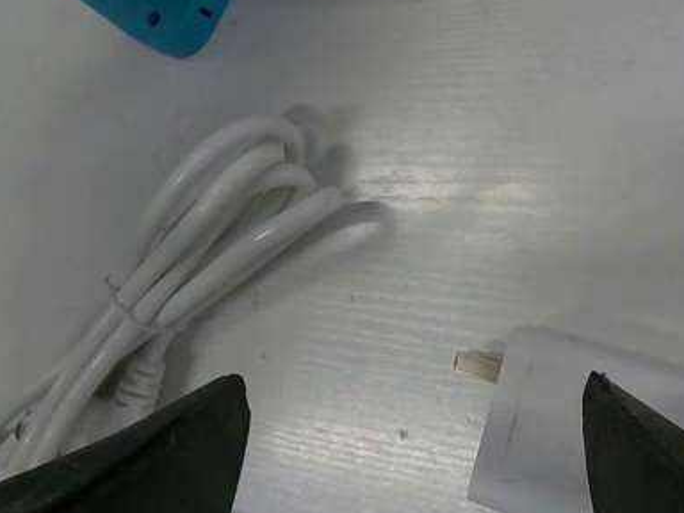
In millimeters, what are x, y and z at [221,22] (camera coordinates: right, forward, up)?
(-44, 279, 88)

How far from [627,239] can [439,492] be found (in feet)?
0.342

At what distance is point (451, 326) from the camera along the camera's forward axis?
0.760 feet

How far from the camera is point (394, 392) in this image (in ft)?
0.786

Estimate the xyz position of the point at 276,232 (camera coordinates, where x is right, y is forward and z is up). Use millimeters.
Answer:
(-20, 224, 7)

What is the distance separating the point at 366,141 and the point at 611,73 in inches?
3.35

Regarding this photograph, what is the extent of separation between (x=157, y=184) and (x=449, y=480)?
16.0 centimetres

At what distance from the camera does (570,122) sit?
218 mm

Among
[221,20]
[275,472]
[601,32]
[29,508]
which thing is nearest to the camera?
[29,508]

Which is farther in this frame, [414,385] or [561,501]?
[414,385]

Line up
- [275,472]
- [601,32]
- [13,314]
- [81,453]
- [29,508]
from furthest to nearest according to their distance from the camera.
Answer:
[13,314] > [275,472] > [601,32] > [81,453] > [29,508]

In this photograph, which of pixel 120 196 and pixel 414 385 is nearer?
pixel 414 385

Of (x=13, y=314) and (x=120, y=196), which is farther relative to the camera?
(x=13, y=314)

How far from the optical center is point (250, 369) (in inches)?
10.47

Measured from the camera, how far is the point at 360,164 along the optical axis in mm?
250

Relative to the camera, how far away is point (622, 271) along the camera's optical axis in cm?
20.8

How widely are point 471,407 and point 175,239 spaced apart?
0.364 feet

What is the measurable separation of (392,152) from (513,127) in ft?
0.140

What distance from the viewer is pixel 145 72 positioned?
0.294 meters

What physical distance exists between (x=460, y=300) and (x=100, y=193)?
158 millimetres

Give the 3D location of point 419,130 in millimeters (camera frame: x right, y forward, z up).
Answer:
(27, 241, 43)

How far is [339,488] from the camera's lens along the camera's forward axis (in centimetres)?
24.7

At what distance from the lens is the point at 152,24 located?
10.85 inches
